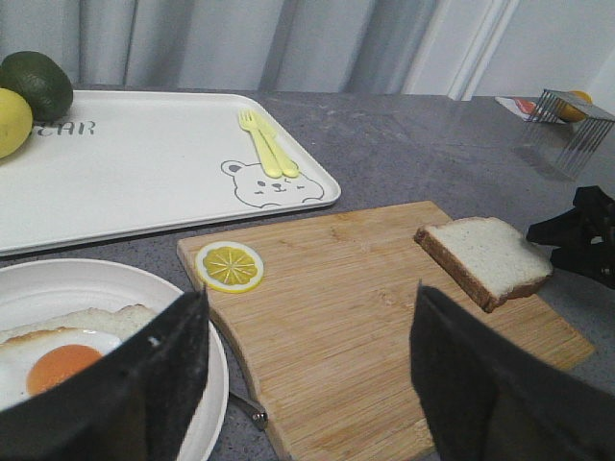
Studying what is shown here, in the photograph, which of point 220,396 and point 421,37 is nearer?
point 220,396

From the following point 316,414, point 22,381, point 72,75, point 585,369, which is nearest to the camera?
point 22,381

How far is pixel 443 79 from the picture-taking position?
1.004 metres

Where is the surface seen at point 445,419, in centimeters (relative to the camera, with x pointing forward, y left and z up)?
(9.4, -2.7, -4.2)

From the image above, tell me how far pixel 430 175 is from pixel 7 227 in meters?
0.531

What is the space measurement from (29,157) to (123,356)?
45.7cm

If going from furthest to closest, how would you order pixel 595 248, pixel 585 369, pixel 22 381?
pixel 595 248 > pixel 585 369 > pixel 22 381

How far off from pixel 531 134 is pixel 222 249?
2.604 ft

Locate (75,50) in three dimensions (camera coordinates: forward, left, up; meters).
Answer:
(0.603, 0.295, 0.201)

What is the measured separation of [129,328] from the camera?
321mm

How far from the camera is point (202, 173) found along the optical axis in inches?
20.60

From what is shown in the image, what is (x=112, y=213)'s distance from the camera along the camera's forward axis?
432 mm

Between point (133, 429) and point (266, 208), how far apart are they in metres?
0.414

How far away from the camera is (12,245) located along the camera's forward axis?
0.363 meters

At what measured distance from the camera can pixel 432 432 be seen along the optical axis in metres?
0.100

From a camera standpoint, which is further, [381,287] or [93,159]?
[93,159]

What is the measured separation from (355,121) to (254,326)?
0.500m

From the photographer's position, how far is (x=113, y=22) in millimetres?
602

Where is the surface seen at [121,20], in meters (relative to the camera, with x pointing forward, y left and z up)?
(0.606, 0.238, 0.241)

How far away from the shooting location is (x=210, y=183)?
0.513 m

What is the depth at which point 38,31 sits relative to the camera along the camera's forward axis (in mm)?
564

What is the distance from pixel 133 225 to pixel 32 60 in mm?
220

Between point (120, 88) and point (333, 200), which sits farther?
point (120, 88)
